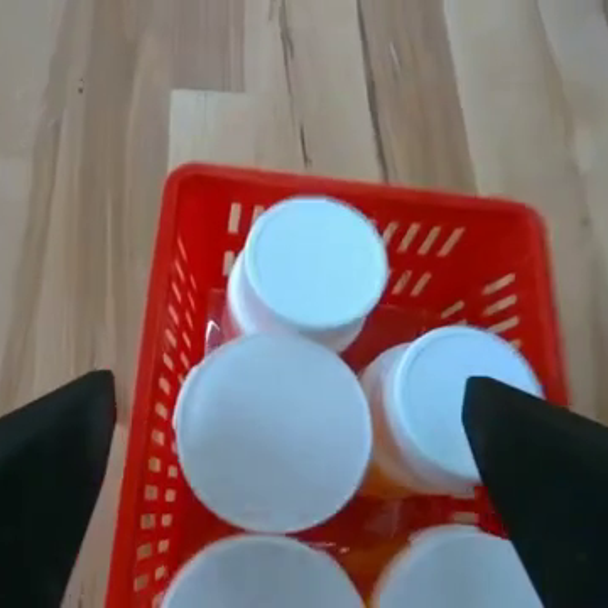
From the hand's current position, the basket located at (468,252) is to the right.
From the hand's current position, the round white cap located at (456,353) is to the right.
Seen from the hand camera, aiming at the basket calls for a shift up.
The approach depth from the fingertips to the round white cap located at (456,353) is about 20 mm.
